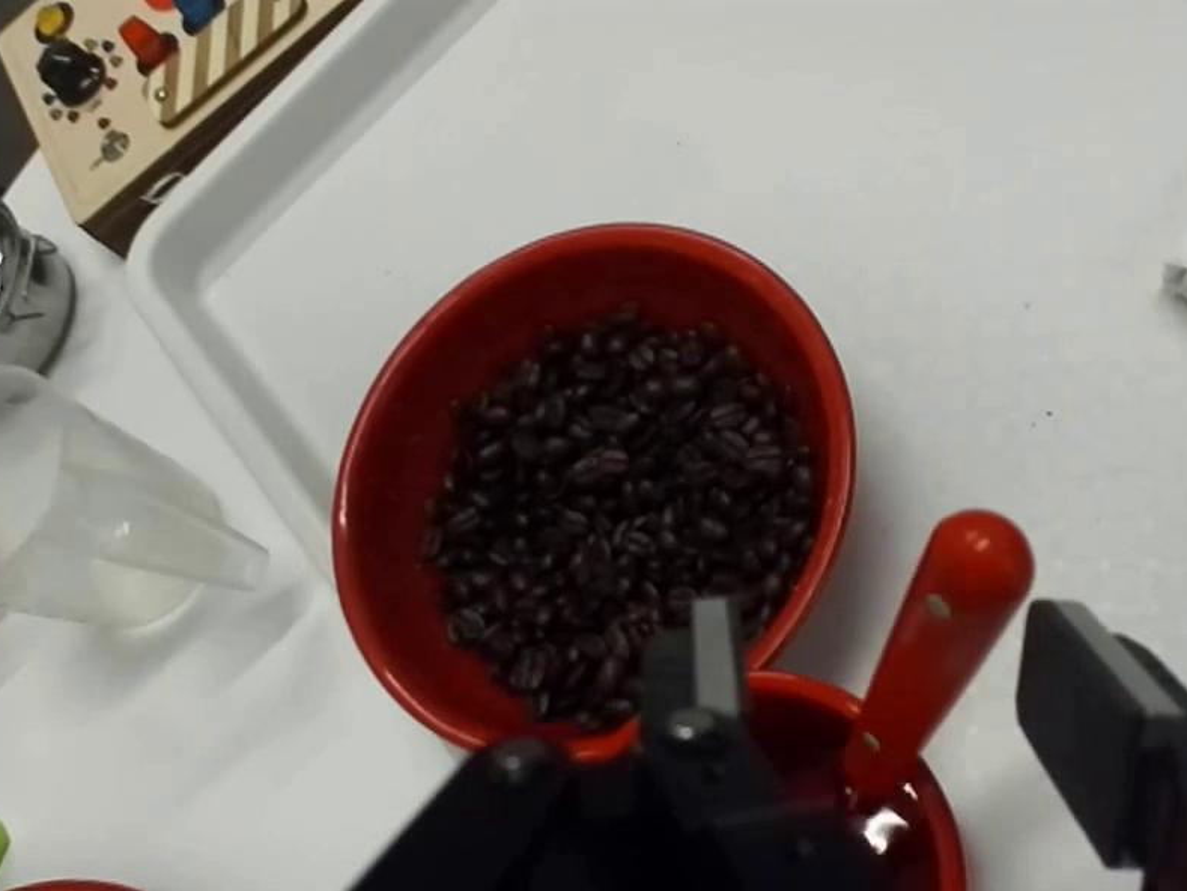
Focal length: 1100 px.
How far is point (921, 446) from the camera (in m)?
0.340
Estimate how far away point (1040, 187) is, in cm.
35.2
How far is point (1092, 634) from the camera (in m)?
0.154
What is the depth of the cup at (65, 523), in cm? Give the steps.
Physical size ~ 7.1 cm
Edges: (51, 616), (83, 407)
Apparent size = sqrt((83 - 51)**2 + (616 - 407)**2) = 211 px
Depth = focal length * physical size / apparent size = 1100 * 7.1 / 211 = 37.0 cm
